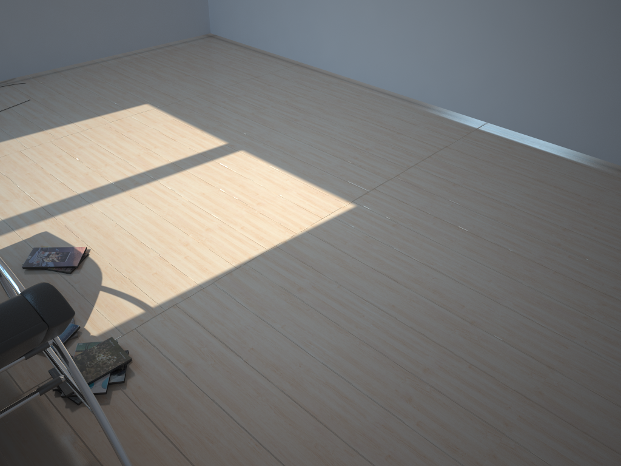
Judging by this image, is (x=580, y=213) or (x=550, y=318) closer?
(x=550, y=318)

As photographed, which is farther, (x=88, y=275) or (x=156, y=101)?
(x=156, y=101)

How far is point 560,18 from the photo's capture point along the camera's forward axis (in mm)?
4131

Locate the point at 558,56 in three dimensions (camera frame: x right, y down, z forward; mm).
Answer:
(1959, -1398, 4253)

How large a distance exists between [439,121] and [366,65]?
1.09 metres

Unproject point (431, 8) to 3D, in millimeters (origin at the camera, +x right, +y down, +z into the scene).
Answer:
(1085, -2016, 4824)

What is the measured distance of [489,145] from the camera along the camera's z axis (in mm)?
4601

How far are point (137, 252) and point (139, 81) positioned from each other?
308 cm

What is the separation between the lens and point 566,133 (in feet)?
14.6

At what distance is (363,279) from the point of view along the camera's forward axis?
311 cm

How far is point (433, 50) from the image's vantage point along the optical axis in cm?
498

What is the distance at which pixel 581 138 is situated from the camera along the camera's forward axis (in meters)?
4.39

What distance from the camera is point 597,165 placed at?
4.34 m

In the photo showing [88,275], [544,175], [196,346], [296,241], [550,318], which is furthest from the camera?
[544,175]

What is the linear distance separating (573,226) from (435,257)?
1.07m

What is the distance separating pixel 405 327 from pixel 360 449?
77 cm

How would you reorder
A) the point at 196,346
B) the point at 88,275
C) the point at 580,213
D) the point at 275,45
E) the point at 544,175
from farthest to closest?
the point at 275,45
the point at 544,175
the point at 580,213
the point at 88,275
the point at 196,346

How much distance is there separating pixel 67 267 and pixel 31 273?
204mm

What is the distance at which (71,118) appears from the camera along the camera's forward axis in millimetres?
4865

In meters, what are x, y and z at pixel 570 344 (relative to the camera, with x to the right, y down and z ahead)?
(1.32, 0.56, 2.73)

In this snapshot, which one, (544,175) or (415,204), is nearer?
(415,204)

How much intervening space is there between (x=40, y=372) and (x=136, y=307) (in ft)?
1.80

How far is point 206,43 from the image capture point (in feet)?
22.6
